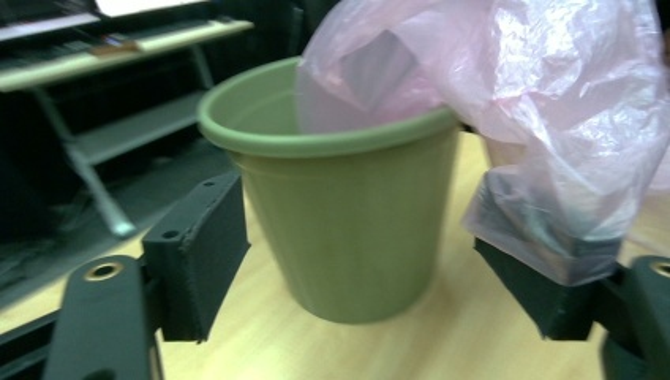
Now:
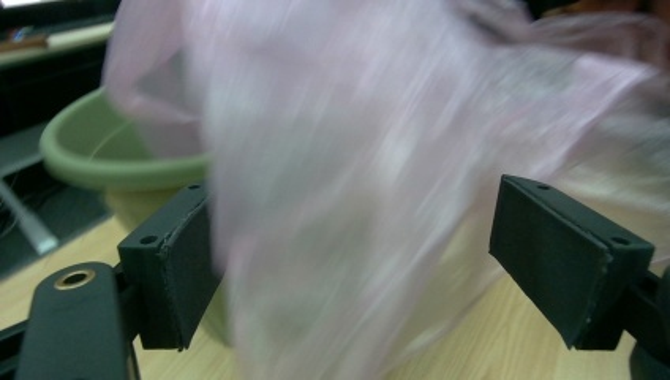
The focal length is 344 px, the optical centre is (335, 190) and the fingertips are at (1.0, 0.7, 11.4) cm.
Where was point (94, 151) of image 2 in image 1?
[234, 124]
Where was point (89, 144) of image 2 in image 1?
[230, 118]
